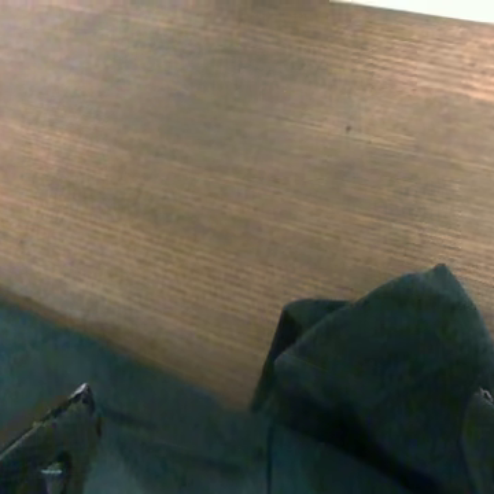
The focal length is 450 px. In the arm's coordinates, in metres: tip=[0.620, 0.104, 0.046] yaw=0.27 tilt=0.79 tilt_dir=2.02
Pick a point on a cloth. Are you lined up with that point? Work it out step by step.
Cloth: pixel (372, 419)
Where the gripper would land if it went straight down: (302, 408)
Error right in the picture ≈ 0.019 m
Error up in the picture ≈ -0.002 m
Picture right, in the arm's axes = (cos(yaw), sin(yaw)) = (cos(0.27), sin(0.27)) = (0.964, 0.267)
Picture up, in the arm's axes = (-sin(yaw), cos(yaw)) = (-0.267, 0.964)
Move = error right * picture right + error up * picture up = 0.019 * (0.964, 0.267) + (-0.002) * (-0.267, 0.964) = (0.019, 0.003) m
New position = tip + move = (0.620, 0.104) + (0.019, 0.003) = (0.639, 0.107) m
Distance to move = sqrt(0.019^2 + 0.003^2) = 0.019 m
Lined up (within 0.02 m)? 0.019 < 0.02, so yes
